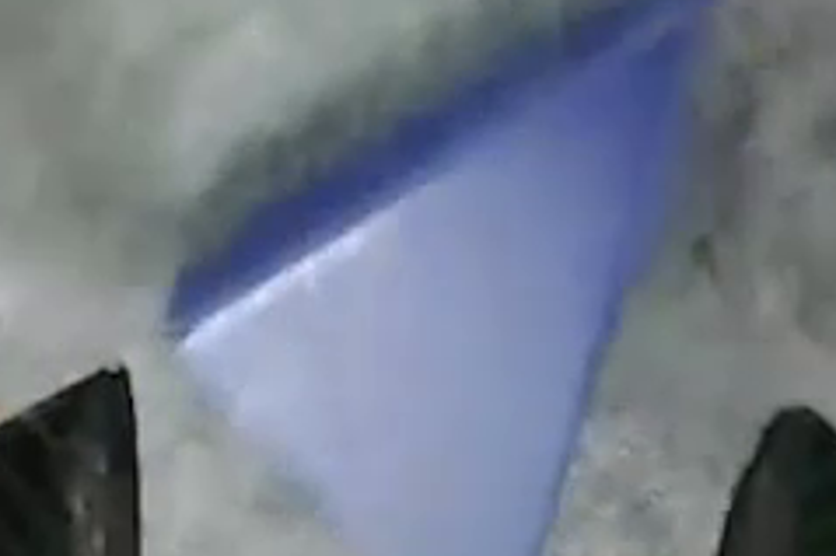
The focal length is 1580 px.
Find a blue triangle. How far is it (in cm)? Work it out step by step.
Position in the image: (407, 323)
Edge pixels: (273, 204), (614, 329)
Apparent size = √((614 − 273)² + (329 − 204)²) = 363 px
Actual size ≈ 2.9 cm
Distance from the camera = focal length × actual size / apparent size = 1580 × 2.9 / 363 = 12.6 cm
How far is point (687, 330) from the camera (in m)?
0.132
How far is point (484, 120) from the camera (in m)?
0.118
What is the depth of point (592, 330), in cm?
12.7
